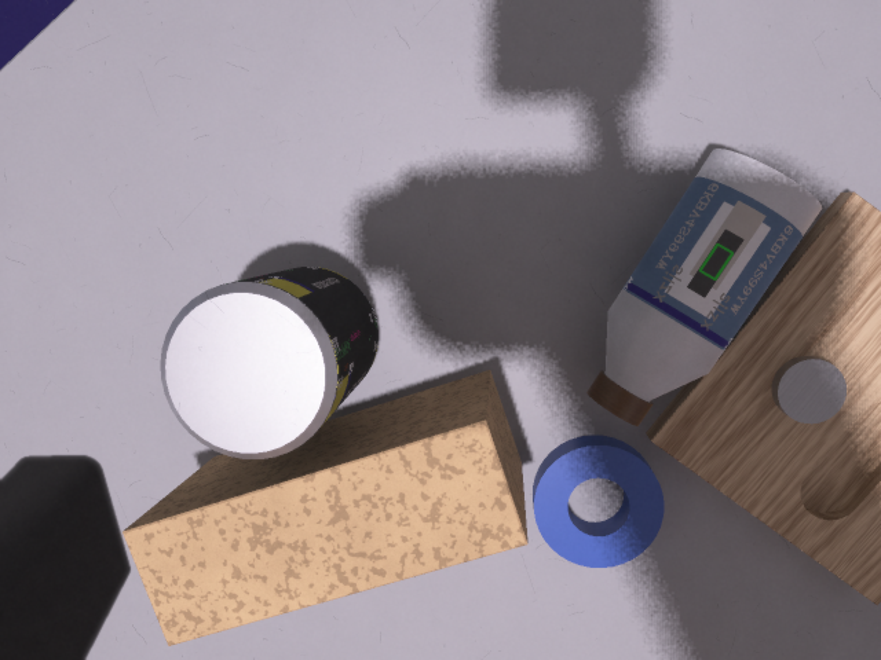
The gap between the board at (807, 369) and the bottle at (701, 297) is 8 millimeters.
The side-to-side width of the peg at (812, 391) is 33 millimeters.
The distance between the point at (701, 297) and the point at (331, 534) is 192 millimeters.
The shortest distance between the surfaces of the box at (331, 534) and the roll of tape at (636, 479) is 9 millimeters.
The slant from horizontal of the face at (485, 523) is 0 deg.
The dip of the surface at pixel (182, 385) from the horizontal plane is 0 deg.
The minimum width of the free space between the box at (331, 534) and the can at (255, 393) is 11 millimeters.
